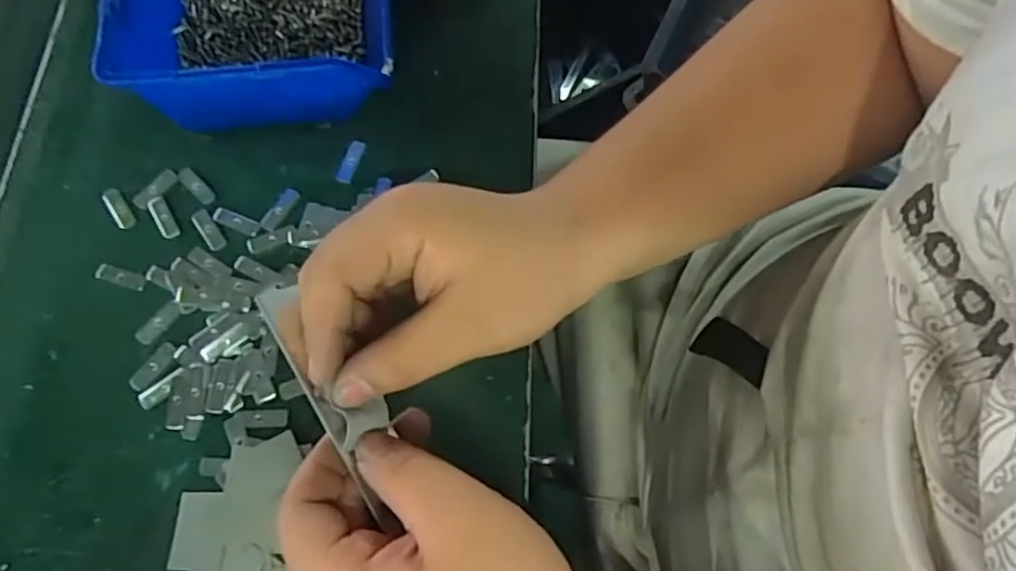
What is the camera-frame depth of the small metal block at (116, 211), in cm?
34.1
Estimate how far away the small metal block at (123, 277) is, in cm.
32.8
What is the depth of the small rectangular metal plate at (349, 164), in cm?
34.9
